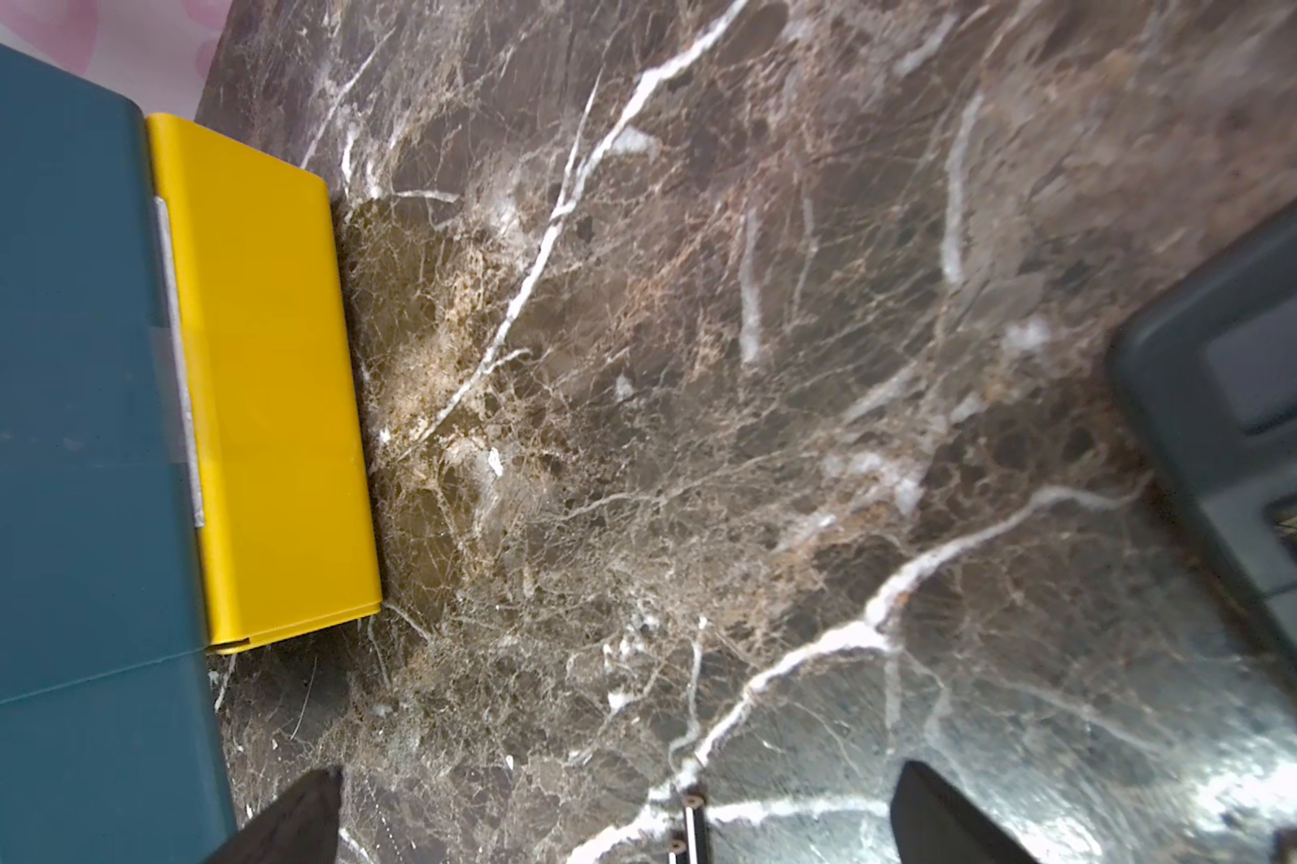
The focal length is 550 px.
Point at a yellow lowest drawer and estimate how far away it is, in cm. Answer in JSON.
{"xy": [287, 543], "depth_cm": 22.9}
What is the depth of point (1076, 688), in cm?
12.8
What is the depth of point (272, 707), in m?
0.355
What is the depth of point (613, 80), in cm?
18.7
